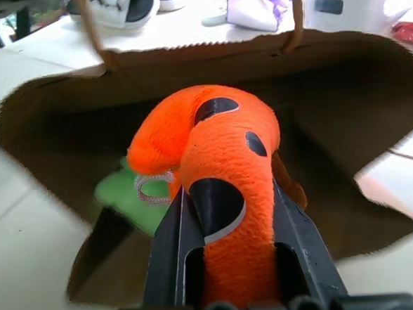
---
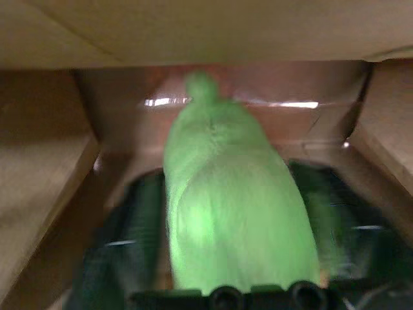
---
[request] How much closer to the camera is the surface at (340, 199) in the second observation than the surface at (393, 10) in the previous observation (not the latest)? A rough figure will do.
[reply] 31 cm.
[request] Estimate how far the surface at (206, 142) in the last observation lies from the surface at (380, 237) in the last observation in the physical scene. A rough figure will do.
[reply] 6 cm.
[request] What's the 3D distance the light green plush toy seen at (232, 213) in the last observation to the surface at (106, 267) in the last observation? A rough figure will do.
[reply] 3 cm.
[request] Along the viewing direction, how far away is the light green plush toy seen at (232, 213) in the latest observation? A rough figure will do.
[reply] 7 cm.
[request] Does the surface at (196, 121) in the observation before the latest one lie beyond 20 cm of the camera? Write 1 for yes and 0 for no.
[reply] 0
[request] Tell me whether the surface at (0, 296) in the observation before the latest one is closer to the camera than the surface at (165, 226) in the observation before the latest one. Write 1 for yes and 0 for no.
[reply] 0
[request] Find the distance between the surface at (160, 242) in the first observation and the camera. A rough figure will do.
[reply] 6 cm.
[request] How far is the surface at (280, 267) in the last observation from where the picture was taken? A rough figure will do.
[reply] 6 cm.
